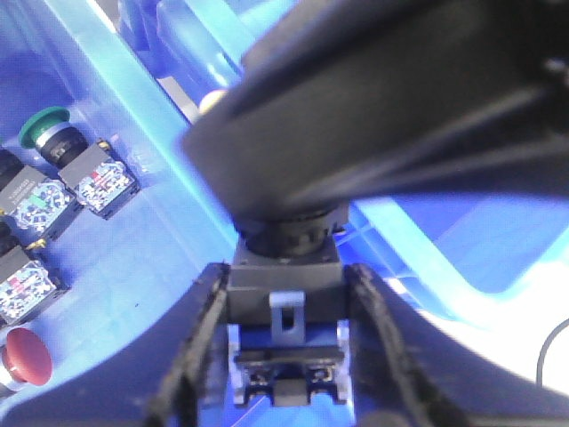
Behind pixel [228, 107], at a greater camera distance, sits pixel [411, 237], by 10.2 centimetres.
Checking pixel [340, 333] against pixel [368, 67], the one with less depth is pixel [368, 67].
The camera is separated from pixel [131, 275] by 33.1 centimetres.
